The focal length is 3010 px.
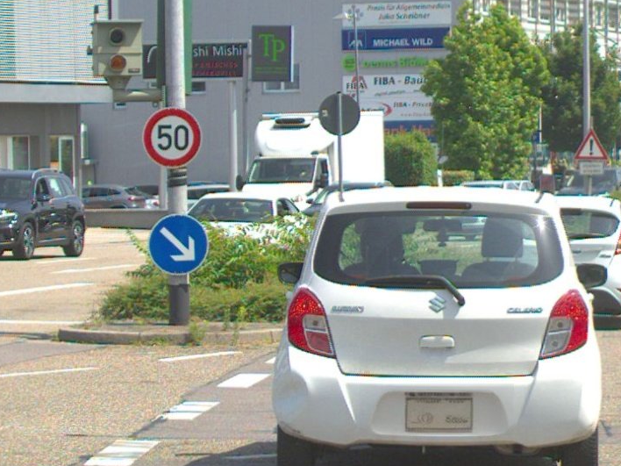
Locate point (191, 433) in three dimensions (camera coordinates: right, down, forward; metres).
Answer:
(-0.74, 1.23, 18.58)

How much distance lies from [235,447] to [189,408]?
2.99 meters

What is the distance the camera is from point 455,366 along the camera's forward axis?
14092 mm

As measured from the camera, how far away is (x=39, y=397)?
70.1 feet

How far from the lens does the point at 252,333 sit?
28.9m

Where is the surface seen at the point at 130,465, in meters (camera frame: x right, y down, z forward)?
(-0.98, 1.26, 16.36)

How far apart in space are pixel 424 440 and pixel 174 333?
14.6m

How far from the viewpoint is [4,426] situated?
18871 millimetres

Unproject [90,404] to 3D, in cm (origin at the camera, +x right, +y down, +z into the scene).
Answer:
(-151, 117, 2072)

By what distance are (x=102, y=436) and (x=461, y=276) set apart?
4.29 metres

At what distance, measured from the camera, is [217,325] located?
1143 inches

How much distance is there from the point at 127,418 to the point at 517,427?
6203 mm

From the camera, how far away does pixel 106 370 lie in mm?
24733

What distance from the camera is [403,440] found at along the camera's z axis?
1406 cm

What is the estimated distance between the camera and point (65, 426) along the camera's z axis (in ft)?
62.2

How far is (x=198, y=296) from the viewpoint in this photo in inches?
1237

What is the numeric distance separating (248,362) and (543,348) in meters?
12.0
